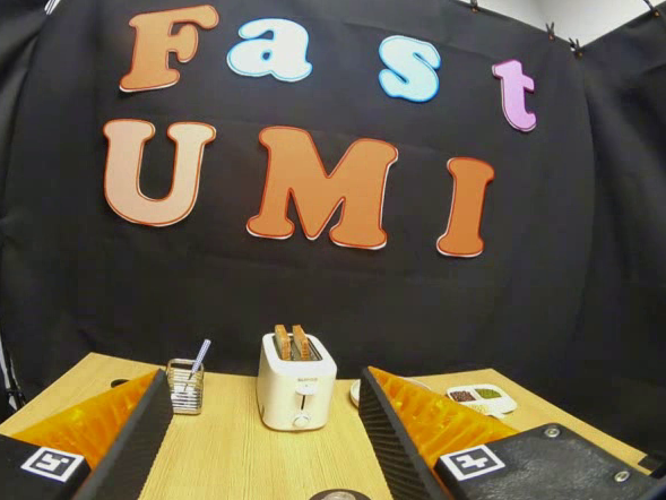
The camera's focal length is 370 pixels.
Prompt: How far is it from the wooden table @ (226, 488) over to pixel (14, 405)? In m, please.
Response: approximately 0.865 m

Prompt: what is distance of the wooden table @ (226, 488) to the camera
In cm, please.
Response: approximately 36.9 cm

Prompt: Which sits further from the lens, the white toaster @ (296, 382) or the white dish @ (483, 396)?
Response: the white dish

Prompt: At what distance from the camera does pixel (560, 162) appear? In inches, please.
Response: approximately 41.9 in

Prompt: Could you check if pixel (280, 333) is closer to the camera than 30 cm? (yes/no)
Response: no

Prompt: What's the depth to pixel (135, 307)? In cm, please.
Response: approximately 80.0 cm

